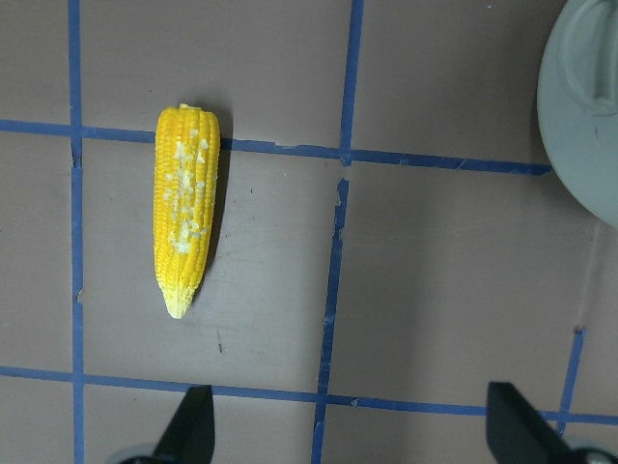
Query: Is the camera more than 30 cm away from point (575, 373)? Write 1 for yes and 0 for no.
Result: 1
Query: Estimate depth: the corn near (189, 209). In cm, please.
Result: 36.0
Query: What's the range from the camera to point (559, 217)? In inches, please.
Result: 15.9
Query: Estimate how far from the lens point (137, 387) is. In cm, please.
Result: 43.8
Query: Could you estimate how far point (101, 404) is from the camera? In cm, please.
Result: 44.2
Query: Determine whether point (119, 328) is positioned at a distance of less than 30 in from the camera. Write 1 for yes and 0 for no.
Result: 1
